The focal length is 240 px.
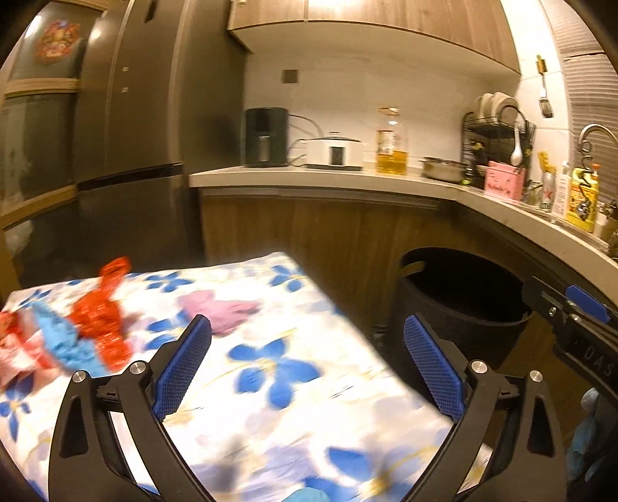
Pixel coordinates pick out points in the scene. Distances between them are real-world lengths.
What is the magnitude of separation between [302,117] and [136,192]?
927 millimetres

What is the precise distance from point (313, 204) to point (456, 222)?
1.736 ft

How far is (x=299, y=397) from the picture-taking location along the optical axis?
7.72 inches

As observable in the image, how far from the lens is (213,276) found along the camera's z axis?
432 mm

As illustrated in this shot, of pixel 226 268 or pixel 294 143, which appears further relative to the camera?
pixel 294 143

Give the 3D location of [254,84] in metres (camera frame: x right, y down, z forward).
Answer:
(-0.309, -0.974, 1.113)

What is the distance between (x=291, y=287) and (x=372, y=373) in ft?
0.696

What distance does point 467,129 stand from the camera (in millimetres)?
1043

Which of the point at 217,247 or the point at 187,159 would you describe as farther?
the point at 217,247

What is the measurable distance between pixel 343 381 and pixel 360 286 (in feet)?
2.334

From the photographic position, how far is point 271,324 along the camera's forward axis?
1.021ft

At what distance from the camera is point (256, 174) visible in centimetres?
77.1

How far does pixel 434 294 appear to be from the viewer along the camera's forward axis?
396mm

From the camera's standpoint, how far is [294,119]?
117.1 cm

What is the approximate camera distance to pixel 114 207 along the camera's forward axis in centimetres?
73.6

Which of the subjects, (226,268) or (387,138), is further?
(387,138)

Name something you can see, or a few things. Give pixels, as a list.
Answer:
- red-and-white wrapper [19,348]

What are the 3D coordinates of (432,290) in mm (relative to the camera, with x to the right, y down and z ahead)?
(231, 71, 395)
